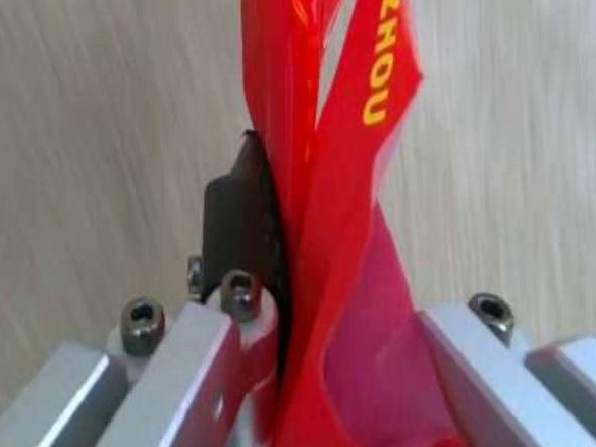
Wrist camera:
[request] i need the depth for the point at 471,154
Measure in meters. A rough figure will do. Reply in plain English.
[reply] Measured from the camera, the point at 471,154 is 0.29 m away.
[request] What distance is the point at 179,70 from the camera at? Measure in meters. A rough figure will do. Reply in plain English.
[reply] By my estimate, the point at 179,70 is 0.22 m from the camera.
[request] I need to know which is nearer the camera, the point at 431,33 or the point at 123,39. Reply in plain English.
[reply] For the point at 431,33 versus the point at 123,39, closer to the camera is the point at 123,39.
